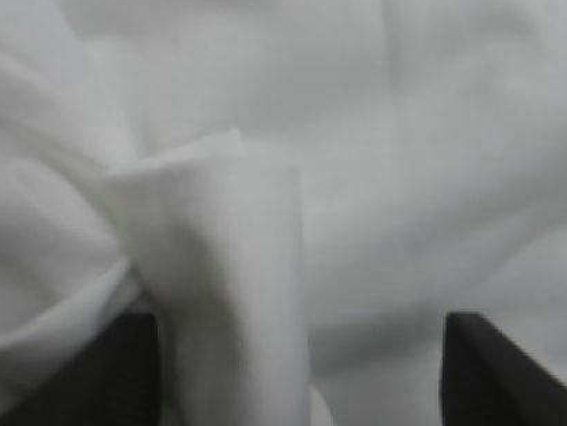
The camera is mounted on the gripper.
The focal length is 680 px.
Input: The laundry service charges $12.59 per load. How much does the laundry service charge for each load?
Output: $12.59 per load
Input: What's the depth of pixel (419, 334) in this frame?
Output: 14.4 centimeters
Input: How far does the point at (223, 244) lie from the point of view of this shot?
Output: 12.5 centimeters
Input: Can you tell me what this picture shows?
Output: It is a blurry close-up of rumpled, pale fabric with folds and creases, with two dark gripper fingertips at the bottom corners.
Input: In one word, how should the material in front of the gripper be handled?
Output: Gently
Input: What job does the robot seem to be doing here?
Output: It seems to be handling a piece of cloth, perhaps to pick it up or fold it.
